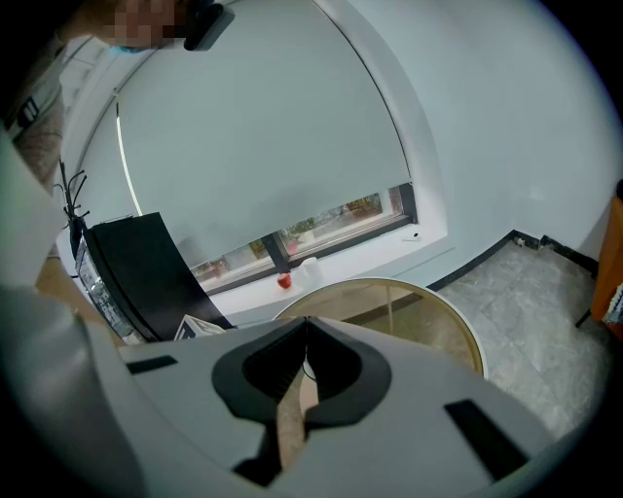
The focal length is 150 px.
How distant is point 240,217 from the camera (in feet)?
2.36

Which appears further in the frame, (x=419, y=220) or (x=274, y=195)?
(x=419, y=220)

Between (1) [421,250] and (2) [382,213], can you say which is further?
(2) [382,213]

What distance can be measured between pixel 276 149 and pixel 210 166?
36.0cm

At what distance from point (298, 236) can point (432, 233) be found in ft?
2.88

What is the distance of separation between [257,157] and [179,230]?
64.9cm

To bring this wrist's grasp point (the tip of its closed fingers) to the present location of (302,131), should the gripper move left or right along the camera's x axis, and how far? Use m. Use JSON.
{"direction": "left", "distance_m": 0.037}

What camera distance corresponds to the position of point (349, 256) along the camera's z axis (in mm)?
809

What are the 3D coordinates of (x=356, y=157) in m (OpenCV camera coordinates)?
(0.219, -0.438, 0.635)

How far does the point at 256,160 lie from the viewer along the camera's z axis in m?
0.63

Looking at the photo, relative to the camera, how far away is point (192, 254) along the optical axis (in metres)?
0.78

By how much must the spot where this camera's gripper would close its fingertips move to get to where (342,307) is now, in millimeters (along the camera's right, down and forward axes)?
(126, 184, 437)

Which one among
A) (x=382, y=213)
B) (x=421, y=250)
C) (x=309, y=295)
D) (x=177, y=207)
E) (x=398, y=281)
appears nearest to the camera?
(x=398, y=281)

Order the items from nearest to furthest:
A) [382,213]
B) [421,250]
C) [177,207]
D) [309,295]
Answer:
[309,295], [421,250], [177,207], [382,213]

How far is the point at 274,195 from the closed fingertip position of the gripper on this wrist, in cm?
68.1

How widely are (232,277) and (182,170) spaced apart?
31.39 inches

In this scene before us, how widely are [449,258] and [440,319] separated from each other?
0.58 m

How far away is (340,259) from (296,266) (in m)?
0.28

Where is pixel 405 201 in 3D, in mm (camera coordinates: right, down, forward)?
(606, -294, 838)

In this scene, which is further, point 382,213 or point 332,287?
point 382,213

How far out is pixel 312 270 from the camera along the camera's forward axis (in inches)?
27.89

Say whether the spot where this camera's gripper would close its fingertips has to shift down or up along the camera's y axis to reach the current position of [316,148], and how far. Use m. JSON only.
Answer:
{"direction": "up", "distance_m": 0.518}

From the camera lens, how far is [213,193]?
66.6 centimetres

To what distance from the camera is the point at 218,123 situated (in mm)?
540

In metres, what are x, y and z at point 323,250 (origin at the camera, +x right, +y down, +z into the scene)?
(0.074, 0.021, 0.910)

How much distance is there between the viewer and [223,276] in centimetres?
112.5

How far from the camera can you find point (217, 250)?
776mm
